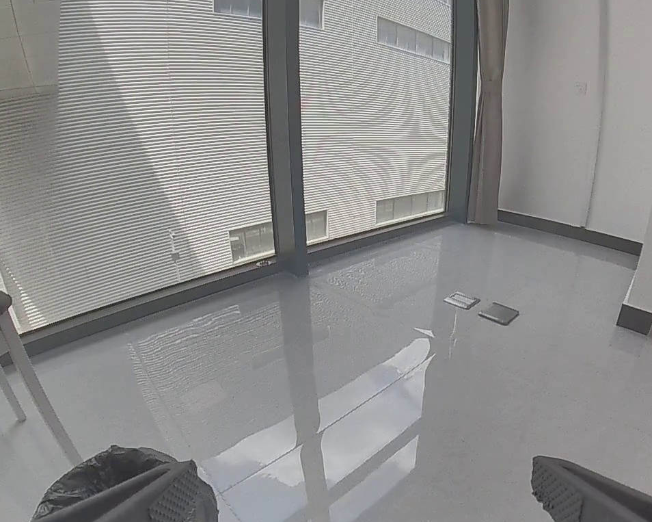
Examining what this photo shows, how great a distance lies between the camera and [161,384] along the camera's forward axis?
946 mm

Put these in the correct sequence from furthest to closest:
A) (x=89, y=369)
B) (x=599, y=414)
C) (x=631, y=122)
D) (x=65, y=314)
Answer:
1. (x=631, y=122)
2. (x=65, y=314)
3. (x=89, y=369)
4. (x=599, y=414)

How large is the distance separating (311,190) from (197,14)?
0.939 metres

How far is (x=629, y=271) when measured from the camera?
159.1 cm

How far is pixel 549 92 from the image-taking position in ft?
6.715

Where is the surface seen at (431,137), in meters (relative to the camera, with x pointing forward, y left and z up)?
(2.299, -0.705, 0.851)

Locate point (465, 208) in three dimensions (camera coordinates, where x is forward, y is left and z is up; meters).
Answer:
(2.501, -1.021, 0.400)

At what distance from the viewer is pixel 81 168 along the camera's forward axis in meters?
1.134

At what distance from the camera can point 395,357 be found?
1.041 metres

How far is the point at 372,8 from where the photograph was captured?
5.596 ft

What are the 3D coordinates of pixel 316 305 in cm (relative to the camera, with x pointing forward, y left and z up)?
(137.6, 3.7, -17.2)

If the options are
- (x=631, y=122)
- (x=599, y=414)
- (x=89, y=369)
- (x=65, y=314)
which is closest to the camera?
(x=599, y=414)

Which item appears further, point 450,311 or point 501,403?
point 450,311

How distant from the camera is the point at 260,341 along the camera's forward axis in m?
1.155

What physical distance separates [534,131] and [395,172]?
110.6cm

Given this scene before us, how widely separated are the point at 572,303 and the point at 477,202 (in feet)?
4.156

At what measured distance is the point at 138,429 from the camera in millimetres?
782

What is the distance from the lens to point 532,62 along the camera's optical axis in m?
2.061

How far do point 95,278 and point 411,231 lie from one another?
1.785 metres

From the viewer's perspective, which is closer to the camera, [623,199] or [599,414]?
[599,414]

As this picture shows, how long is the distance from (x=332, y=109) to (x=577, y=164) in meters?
1.697

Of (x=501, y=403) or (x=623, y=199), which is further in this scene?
(x=623, y=199)

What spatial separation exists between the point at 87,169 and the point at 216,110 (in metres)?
0.560
